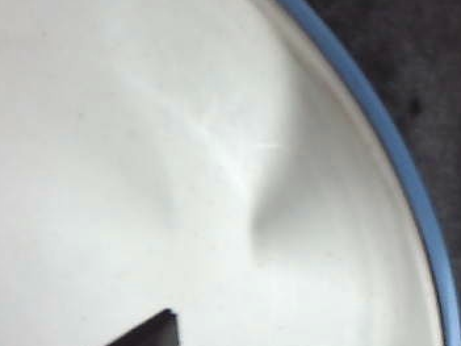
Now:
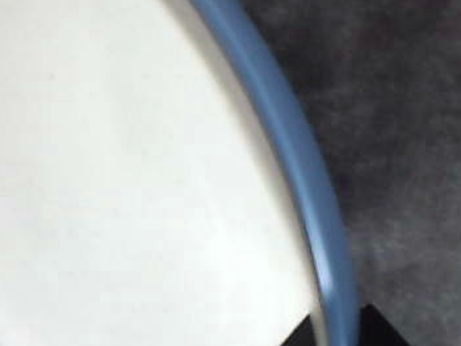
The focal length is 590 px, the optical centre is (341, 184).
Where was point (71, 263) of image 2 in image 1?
out of view
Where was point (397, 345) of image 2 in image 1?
on the gripper
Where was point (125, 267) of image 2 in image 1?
out of view
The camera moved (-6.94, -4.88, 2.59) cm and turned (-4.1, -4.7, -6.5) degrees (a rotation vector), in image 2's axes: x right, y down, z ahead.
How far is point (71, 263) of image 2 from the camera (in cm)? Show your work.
Same point in image 1: out of view, so can't triangulate
Depth ≈ 17.1 cm
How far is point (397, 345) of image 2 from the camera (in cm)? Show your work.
Same point in image 1: it moves with the camera, so can't triangulate
Depth ≈ 10.2 cm
